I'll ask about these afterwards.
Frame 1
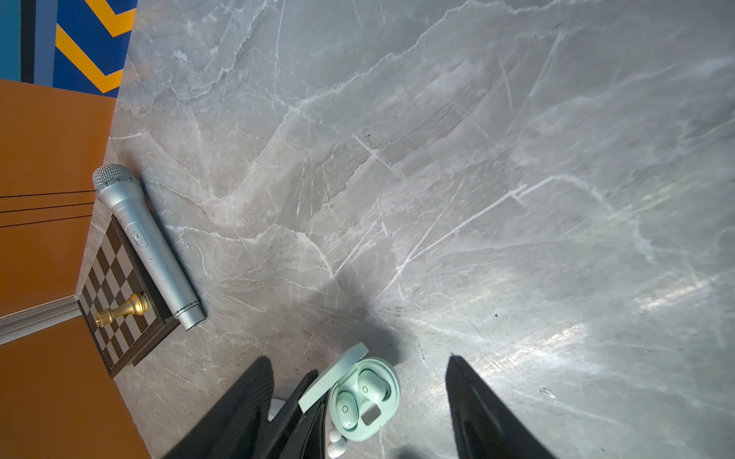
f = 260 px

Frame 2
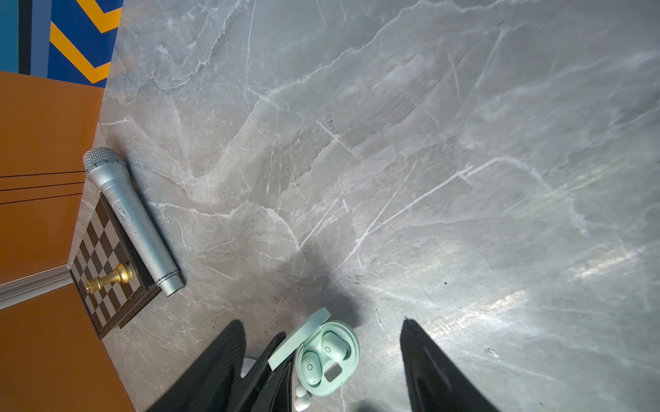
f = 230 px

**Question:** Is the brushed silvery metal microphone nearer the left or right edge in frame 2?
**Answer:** Left

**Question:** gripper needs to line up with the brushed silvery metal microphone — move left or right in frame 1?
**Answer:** Left

